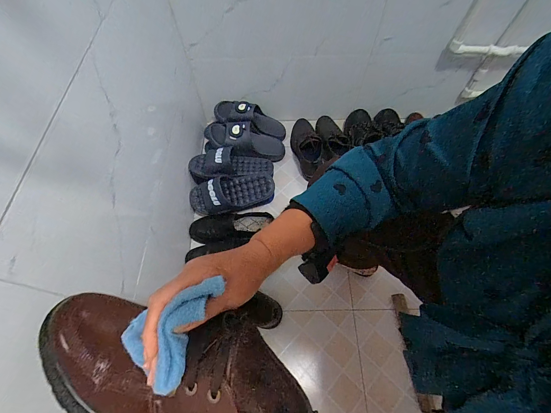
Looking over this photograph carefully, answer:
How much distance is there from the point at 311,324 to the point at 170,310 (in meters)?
0.633

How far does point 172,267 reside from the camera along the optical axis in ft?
2.621

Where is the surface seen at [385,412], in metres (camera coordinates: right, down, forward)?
(0.275, 0.515, 0.679)

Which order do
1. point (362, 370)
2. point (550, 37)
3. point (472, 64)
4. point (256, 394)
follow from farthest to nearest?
point (472, 64), point (362, 370), point (256, 394), point (550, 37)

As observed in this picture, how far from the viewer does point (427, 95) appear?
3.303 ft

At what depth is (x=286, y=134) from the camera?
104.0cm

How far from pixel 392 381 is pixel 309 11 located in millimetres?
1035

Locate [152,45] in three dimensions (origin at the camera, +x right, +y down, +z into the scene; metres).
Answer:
(-0.381, -0.497, 0.841)

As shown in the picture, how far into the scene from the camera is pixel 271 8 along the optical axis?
0.829 meters

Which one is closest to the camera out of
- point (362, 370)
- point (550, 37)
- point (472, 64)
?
point (550, 37)

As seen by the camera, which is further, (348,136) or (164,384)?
(348,136)

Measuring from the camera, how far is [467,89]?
0.962 metres

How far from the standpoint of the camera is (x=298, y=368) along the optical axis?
72.8 cm

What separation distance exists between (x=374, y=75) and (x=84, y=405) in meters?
1.110

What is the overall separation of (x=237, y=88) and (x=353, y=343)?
92.8 cm

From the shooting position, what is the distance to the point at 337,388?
2.328 feet

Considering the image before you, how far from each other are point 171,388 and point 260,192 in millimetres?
659

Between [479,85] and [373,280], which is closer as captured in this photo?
[373,280]

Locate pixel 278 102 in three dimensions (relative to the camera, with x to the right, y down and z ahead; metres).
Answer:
(0.011, -0.435, 1.136)

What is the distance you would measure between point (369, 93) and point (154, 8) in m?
0.776

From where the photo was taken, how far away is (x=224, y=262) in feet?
0.890

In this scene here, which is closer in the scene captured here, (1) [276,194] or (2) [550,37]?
(2) [550,37]

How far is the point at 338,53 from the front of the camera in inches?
35.86
